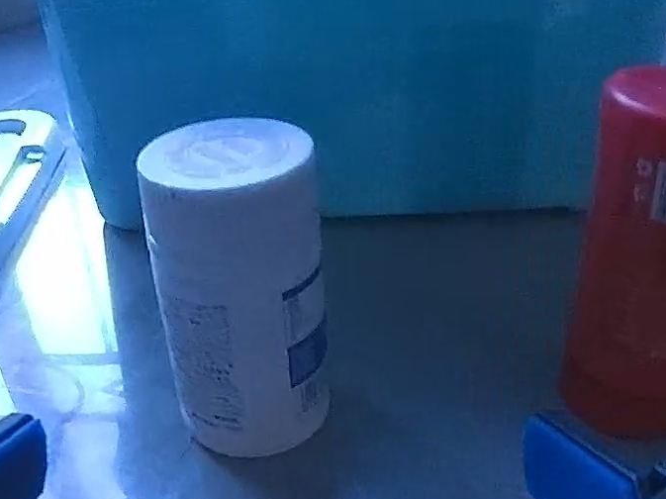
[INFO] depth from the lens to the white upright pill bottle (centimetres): 18
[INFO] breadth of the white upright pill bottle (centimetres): 4
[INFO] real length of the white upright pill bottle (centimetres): 10
